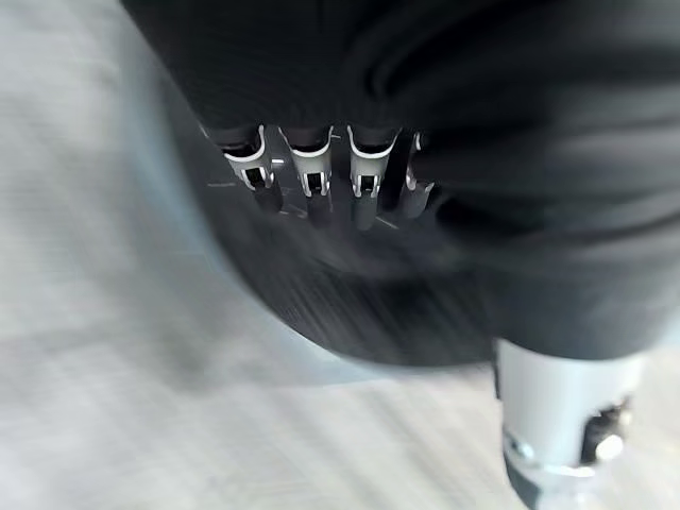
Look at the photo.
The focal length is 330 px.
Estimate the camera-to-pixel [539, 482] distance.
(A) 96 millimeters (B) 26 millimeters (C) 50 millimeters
A
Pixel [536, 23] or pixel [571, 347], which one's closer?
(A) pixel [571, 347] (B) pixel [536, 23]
B
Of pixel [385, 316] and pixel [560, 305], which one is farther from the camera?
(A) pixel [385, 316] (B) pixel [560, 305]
A
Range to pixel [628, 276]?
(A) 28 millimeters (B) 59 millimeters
B
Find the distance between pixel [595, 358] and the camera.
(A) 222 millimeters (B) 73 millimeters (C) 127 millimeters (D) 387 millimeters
B
